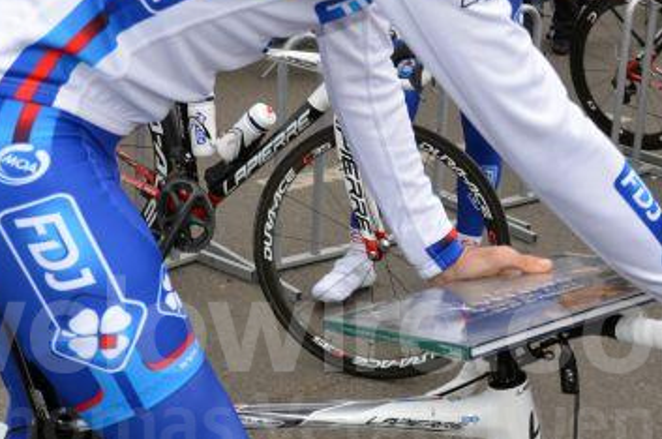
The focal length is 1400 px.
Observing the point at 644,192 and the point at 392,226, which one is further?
the point at 392,226

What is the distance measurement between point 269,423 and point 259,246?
2428mm

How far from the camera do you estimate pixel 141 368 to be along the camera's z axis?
2050 millimetres

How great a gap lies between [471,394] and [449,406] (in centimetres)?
4

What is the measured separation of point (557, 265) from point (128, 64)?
820 millimetres

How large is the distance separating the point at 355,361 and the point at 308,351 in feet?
0.56

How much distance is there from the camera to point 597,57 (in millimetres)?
8126

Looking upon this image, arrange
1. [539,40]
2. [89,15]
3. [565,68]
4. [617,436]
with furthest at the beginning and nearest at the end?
[565,68] > [539,40] > [617,436] > [89,15]

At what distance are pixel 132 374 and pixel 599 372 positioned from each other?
2986 mm

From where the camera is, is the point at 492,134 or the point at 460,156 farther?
the point at 460,156

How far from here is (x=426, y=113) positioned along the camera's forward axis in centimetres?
764

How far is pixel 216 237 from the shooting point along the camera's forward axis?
19.0 ft

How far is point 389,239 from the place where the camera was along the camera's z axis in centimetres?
481

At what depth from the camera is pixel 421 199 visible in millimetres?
2471

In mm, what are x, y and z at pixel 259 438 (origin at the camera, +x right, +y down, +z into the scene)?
(-213, 650, 4213)

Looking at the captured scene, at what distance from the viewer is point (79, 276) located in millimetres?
2024

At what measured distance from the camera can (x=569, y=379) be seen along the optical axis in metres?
2.27

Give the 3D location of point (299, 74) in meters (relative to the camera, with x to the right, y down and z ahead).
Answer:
(-0.20, -0.90, 8.66)

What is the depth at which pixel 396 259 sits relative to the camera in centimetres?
525

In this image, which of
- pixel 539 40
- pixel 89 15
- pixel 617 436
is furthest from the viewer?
pixel 539 40

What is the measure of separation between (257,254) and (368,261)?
0.53 meters

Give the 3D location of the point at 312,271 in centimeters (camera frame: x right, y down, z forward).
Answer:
(-7, 20, 544)

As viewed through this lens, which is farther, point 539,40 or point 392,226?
point 539,40
